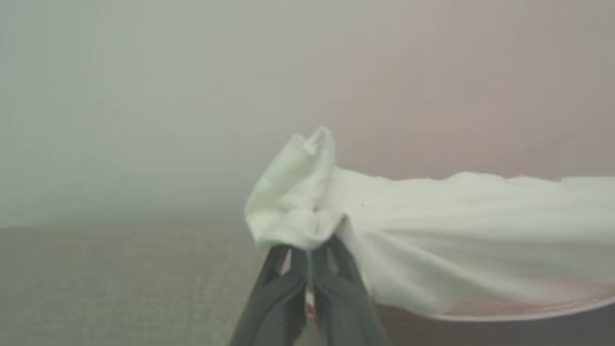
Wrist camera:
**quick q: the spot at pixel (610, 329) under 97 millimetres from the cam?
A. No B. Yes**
A

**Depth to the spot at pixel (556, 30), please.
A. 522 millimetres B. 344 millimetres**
B

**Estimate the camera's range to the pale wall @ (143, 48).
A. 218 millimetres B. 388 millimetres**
B

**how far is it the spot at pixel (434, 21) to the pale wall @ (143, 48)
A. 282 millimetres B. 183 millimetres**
A

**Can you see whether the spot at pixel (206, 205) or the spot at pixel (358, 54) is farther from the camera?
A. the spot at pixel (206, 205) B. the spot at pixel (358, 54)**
A

